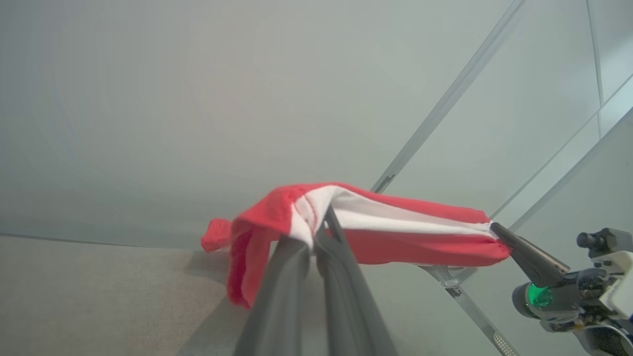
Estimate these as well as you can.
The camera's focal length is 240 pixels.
What distance is the surface at (384, 125) from the camera at? Give it in m. Answer in a sentence.
By my estimate, the surface at (384, 125) is 0.646m from the camera.
What distance separates the surface at (418, 312) from the camera? Give it in m. Answer in a sentence.
The camera sees the surface at (418, 312) at a depth of 0.500m.
Tell me the distance between the surface at (69, 252) and the surface at (196, 38). Give it in m. Answer in a sentence.
The Euclidean distance from the surface at (69, 252) to the surface at (196, 38) measures 0.329m.
The surface at (169, 14) and the surface at (59, 205): which of them is farther from the lens? Answer in a sentence.
Seen from the camera, of the surface at (169, 14) and the surface at (59, 205) the further one is the surface at (59, 205).
Does the surface at (455, 122) sit beyond the 2m mark from the camera?
No
Give me the depth of the surface at (69, 252). Give it in m. Answer in a sentence.
The surface at (69, 252) sits 0.243m from the camera.
Need depth of the surface at (196, 38) from the camera. Give it in m. Answer in a sentence.
Along the camera's viewing axis, the surface at (196, 38) is 0.374m out.
